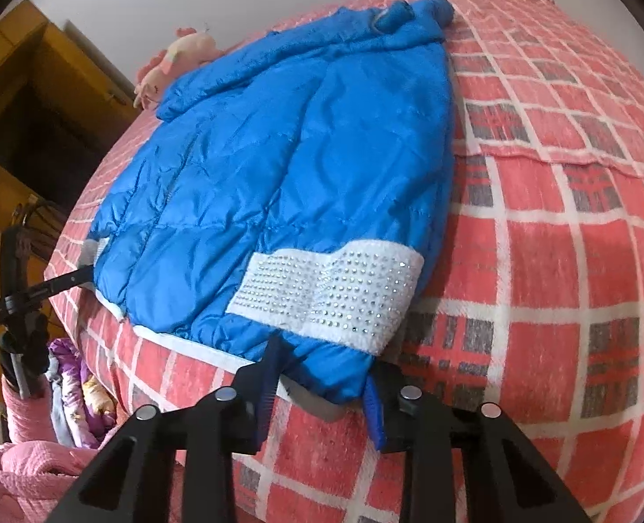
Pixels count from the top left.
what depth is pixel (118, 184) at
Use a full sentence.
From the viewpoint of this photo, pixel (118, 184) is 31.4cm away.
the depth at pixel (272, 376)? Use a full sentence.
From the lens, pixel (272, 376) is about 9.1cm away.
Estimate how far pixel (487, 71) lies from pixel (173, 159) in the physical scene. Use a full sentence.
Going straight from pixel (173, 159) to pixel (487, 71) covers 31.8cm.
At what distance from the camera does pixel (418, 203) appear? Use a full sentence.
Pixel (418, 203) lies at roughly 11.1cm from the camera.
